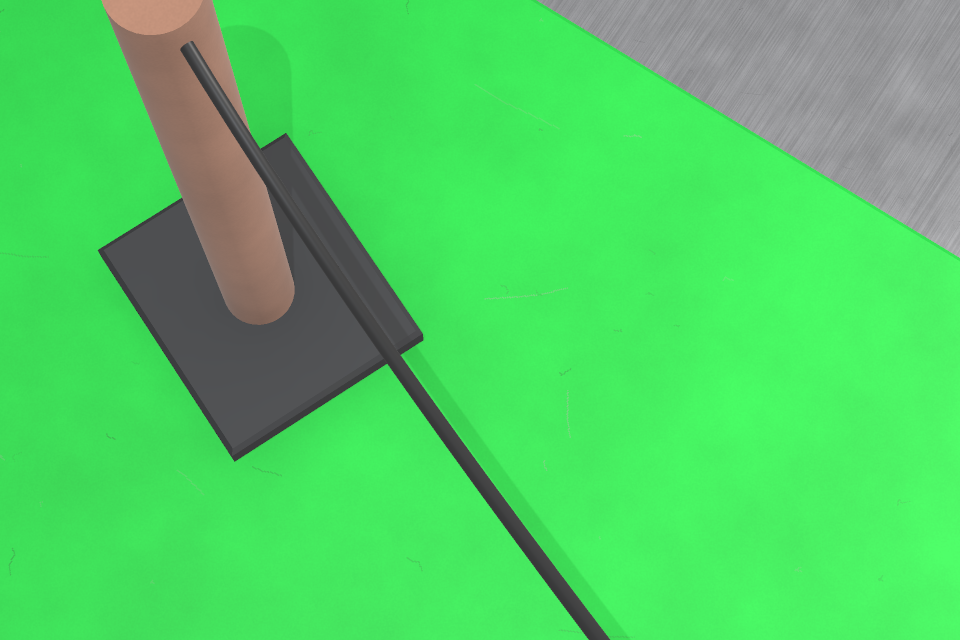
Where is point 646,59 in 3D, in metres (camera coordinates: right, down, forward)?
(0.131, -0.205, 1.810)

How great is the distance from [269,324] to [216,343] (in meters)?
0.02

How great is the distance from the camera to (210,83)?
0.62 meters

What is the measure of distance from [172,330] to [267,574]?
103 millimetres

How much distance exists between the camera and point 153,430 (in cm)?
90.9

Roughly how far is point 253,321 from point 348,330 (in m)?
0.04

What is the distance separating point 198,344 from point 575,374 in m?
0.15

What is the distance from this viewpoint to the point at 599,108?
94.3cm

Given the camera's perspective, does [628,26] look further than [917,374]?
Yes

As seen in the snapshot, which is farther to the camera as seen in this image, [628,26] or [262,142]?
[628,26]

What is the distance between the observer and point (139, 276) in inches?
35.80

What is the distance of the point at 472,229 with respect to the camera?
930 millimetres

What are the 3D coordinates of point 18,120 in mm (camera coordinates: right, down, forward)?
(-189, -82, 941)

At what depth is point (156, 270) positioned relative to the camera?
910 millimetres

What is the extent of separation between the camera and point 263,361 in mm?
901

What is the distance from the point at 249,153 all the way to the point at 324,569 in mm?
307

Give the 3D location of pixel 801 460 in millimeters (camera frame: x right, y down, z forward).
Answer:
(127, 55, 906)

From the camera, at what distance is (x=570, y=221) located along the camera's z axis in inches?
36.65

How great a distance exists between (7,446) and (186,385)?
0.08 metres

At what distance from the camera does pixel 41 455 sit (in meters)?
0.91
